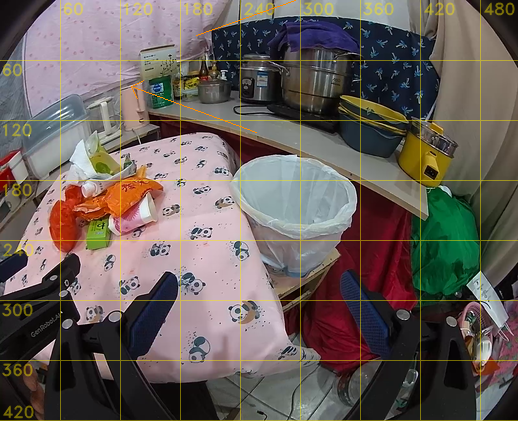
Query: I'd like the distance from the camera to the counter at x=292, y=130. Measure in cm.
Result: 60.8 cm
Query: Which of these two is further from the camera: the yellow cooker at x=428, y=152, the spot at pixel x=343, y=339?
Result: the spot at pixel x=343, y=339
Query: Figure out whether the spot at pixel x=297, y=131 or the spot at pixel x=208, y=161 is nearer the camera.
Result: the spot at pixel x=208, y=161
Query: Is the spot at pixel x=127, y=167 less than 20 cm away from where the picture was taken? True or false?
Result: false
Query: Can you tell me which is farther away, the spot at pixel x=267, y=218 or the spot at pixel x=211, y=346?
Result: the spot at pixel x=267, y=218
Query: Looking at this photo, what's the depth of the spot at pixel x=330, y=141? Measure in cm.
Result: 56.4 cm
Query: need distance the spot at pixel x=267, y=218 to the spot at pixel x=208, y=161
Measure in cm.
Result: 25.4 cm
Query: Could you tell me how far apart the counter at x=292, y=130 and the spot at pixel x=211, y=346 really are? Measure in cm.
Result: 62.3 cm
